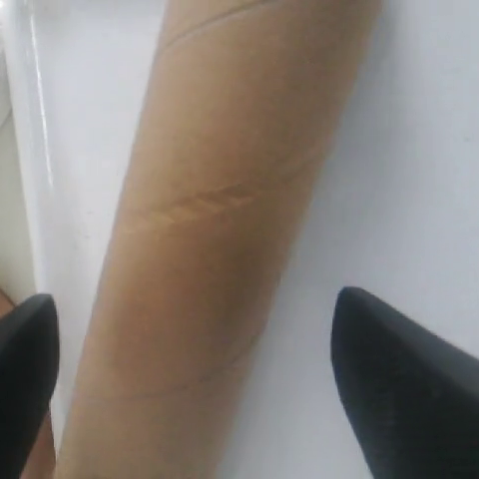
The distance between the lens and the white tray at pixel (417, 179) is 14 cm.
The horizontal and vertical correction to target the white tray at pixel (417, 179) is 6 cm to the right and 3 cm up.
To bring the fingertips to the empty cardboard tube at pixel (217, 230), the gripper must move 0 cm to the right, 3 cm up and 0 cm forward.
